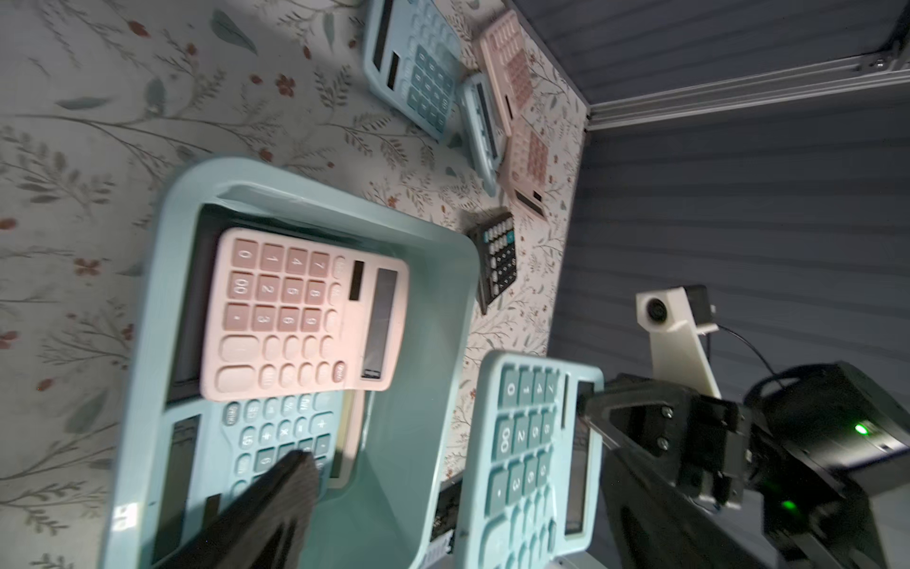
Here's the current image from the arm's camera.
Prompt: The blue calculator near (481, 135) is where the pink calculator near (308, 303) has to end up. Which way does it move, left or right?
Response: right

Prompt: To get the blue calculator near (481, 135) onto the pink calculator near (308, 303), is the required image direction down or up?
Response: down

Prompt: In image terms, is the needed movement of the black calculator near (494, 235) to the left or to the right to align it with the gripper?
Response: left

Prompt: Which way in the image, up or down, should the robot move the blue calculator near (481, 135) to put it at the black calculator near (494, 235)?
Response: down

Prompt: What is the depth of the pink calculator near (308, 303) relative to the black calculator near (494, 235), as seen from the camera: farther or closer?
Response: closer

